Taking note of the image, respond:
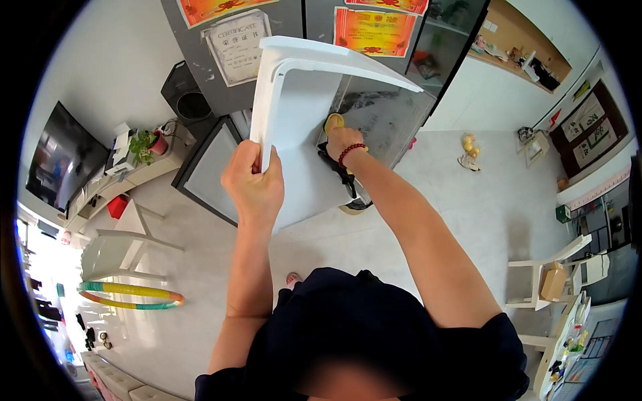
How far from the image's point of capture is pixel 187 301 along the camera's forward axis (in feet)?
4.05

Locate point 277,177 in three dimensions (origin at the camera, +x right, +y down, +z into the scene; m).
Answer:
(-0.062, -0.028, 0.238)

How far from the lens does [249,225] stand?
9.58 inches

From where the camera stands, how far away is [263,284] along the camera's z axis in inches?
11.06

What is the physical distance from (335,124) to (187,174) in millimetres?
605

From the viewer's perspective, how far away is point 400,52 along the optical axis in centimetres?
60.9

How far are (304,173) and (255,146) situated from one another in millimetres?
287

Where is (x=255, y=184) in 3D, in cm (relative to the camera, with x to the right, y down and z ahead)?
(-8.4, -1.9, 22.2)

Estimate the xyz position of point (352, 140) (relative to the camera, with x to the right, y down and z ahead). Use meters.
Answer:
(0.049, -0.133, 0.438)

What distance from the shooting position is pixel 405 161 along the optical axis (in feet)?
5.51

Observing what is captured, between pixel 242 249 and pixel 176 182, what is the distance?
0.63m

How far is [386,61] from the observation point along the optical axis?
0.62 m

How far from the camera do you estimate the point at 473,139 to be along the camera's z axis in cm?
167.7

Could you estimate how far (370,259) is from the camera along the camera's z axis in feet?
4.46

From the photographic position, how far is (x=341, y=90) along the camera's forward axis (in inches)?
18.43
